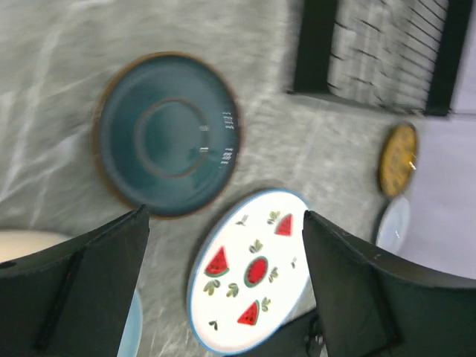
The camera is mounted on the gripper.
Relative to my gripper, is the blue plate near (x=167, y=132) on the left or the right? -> left
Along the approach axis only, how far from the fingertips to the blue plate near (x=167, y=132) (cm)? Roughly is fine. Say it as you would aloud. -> eleven centimetres
